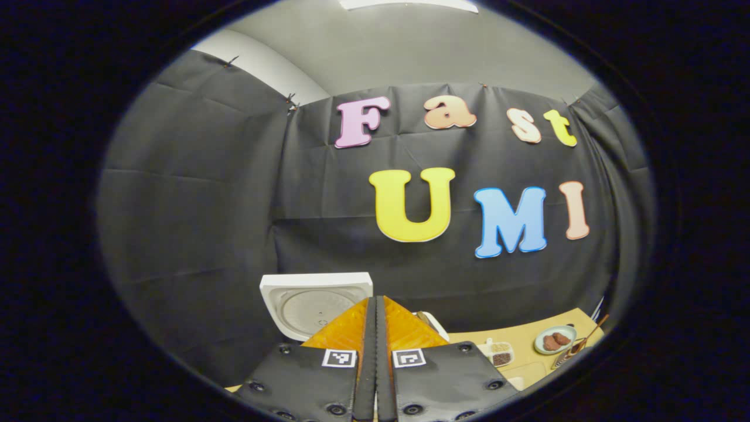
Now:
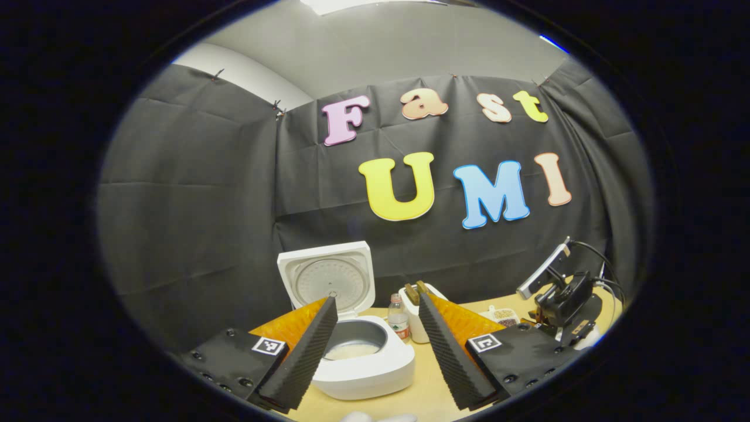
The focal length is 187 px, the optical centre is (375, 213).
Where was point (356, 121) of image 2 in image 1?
[373, 124]
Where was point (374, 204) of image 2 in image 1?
[381, 220]
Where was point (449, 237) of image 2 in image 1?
[459, 264]
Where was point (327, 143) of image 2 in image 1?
[338, 145]
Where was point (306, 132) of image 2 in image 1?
[317, 131]
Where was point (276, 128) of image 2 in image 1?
[286, 123]
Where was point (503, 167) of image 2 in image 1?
[527, 194]
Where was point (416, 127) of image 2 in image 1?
[439, 138]
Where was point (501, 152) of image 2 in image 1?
[526, 176]
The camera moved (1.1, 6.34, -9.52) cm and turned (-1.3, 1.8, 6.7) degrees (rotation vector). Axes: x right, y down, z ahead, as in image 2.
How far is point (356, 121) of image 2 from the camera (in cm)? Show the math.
Match in image 1: (373, 124)
Lens distortion: too large to triangulate
Depth by eye ≈ 97.1 cm
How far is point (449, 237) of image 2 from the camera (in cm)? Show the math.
Match in image 1: (459, 264)
Lens distortion: too large to triangulate
Depth by eye ≈ 84.0 cm
